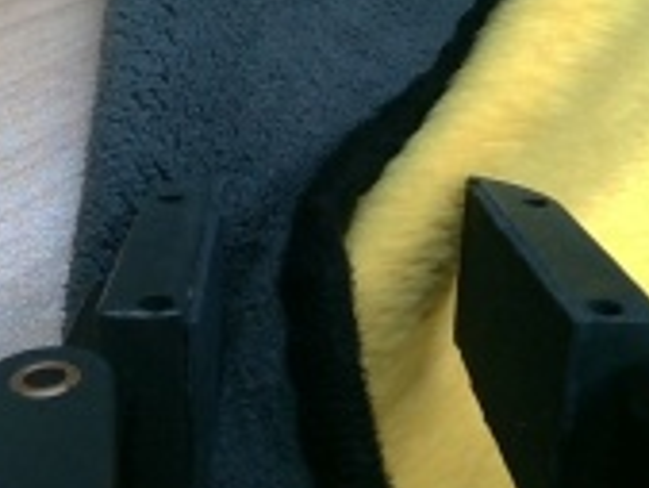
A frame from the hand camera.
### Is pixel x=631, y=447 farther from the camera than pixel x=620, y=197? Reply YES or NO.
NO

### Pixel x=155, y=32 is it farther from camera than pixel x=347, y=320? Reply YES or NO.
YES

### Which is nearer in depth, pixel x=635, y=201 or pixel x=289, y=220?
pixel x=289, y=220

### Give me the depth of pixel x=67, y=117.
12.3cm

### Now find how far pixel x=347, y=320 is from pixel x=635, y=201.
5.9cm

